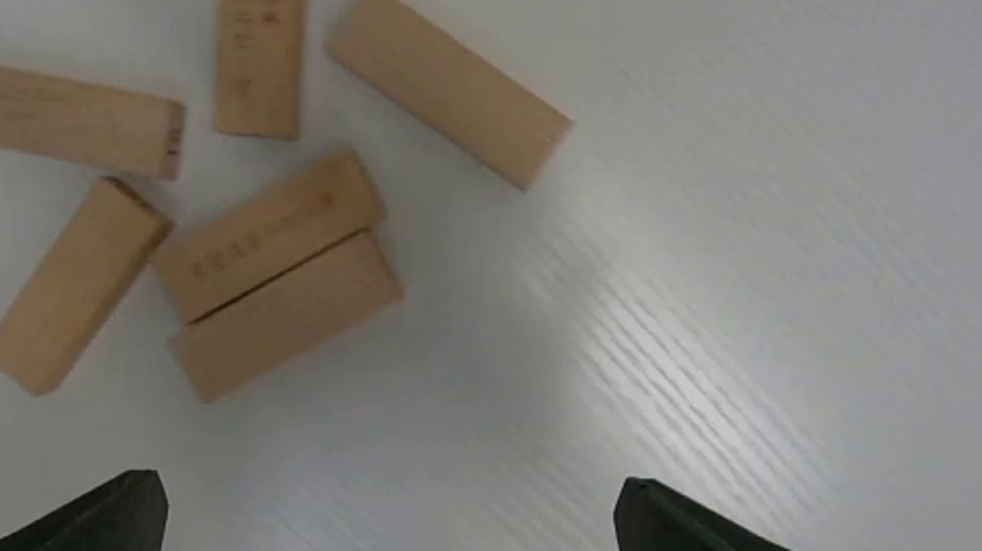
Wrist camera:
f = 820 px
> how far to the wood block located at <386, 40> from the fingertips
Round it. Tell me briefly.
The wood block located at <386, 40> lies roughly 15 cm from the fingertips.
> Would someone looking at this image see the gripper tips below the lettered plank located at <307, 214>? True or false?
True.
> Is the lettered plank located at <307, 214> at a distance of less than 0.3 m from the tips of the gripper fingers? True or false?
true
